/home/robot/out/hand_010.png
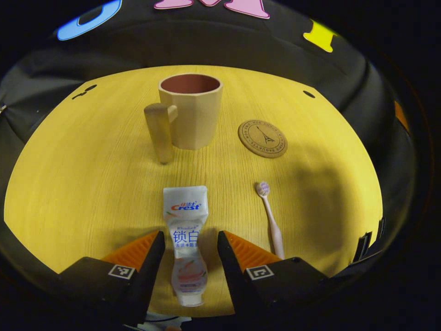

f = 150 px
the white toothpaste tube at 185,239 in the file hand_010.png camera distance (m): 0.13
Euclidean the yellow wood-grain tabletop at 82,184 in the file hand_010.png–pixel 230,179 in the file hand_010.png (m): 0.23
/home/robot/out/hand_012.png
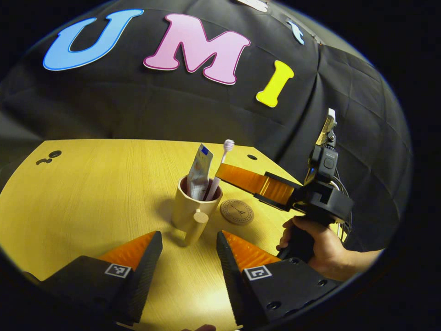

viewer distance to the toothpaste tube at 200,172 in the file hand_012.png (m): 0.23
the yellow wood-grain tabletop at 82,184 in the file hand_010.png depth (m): 0.15
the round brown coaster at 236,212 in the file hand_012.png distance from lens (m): 0.35
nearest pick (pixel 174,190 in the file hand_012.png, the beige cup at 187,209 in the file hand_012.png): beige cup at 187,209 in the file hand_012.png
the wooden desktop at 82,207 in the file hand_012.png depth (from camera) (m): 0.19
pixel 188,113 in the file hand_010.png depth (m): 0.16
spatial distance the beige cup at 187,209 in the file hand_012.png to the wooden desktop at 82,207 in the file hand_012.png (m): 0.22
